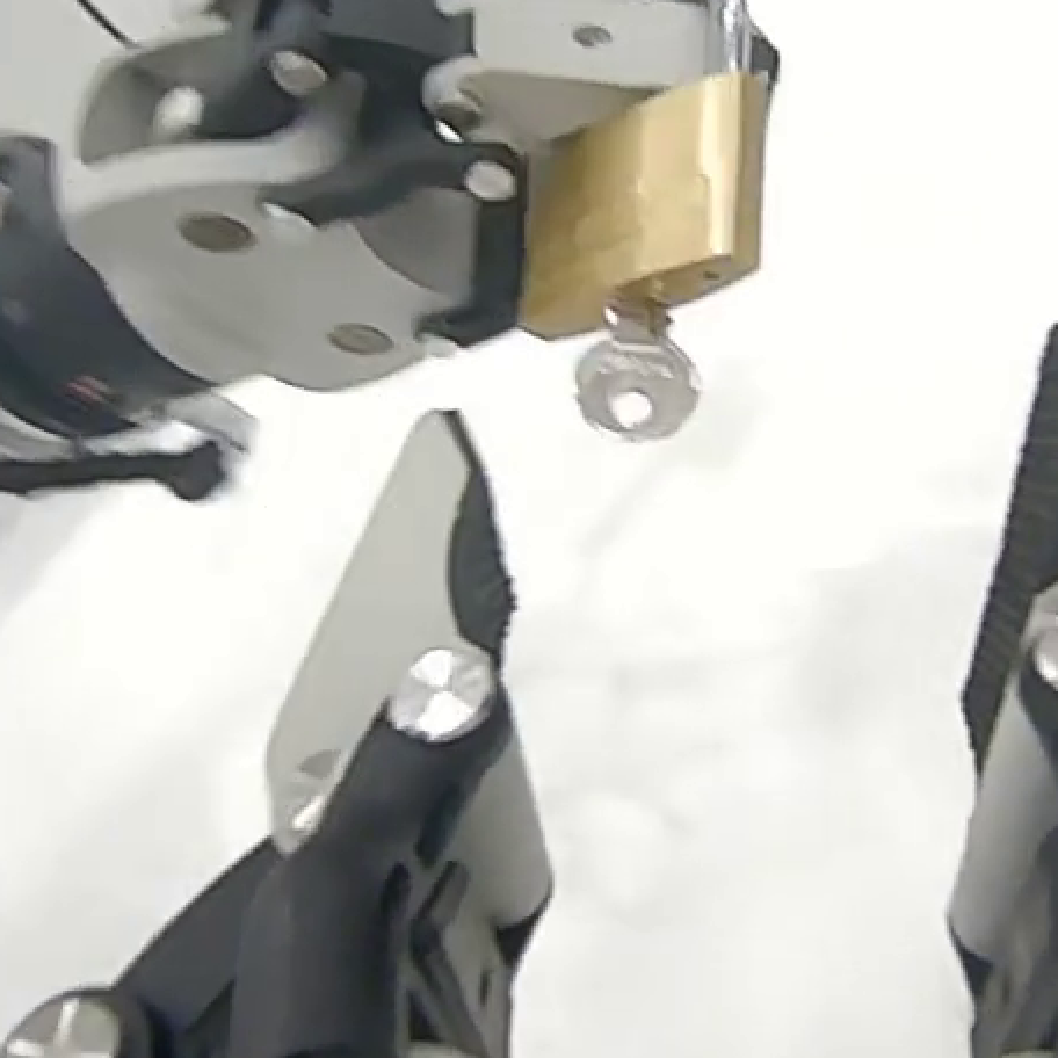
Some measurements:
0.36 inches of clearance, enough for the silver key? nope
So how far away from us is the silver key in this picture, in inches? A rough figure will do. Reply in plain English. Looks like 8 inches.
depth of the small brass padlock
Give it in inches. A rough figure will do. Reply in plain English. The small brass padlock sits about 7 inches away.
